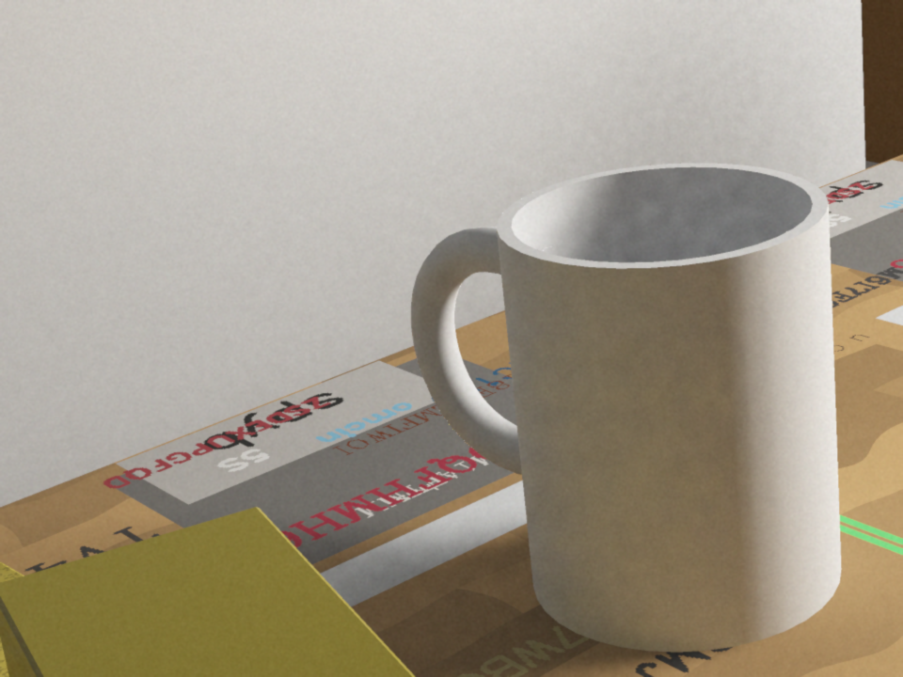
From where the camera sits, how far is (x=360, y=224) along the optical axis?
757 mm

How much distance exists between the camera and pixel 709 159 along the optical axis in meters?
0.877

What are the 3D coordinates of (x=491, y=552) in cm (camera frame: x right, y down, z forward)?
(0.9, 4.8, 41.9)

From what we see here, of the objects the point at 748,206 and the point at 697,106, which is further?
the point at 697,106

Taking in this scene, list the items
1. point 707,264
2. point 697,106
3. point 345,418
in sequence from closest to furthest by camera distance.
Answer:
1. point 707,264
2. point 345,418
3. point 697,106

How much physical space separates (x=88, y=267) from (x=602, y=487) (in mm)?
363

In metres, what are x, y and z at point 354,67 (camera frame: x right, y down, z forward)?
(-0.038, -0.107, 0.738)

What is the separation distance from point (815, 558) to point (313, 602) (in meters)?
0.145

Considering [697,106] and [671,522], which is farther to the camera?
[697,106]

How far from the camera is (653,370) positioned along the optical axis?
35.0 centimetres

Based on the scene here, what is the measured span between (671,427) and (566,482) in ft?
0.089

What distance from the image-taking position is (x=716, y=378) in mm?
350

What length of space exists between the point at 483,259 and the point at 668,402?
66mm

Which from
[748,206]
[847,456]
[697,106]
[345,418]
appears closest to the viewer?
[748,206]

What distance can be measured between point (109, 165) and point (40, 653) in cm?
43.9

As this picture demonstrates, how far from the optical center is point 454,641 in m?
0.385

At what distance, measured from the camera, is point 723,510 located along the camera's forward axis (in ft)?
1.182

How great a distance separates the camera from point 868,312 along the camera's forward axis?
52.9 cm

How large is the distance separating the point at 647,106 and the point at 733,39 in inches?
2.37

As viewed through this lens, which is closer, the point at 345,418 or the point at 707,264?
the point at 707,264

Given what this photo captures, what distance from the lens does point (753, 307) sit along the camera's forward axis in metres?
0.348

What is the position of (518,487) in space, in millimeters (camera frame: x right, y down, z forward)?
(16, 36, 448)

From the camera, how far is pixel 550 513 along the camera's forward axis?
0.377 meters
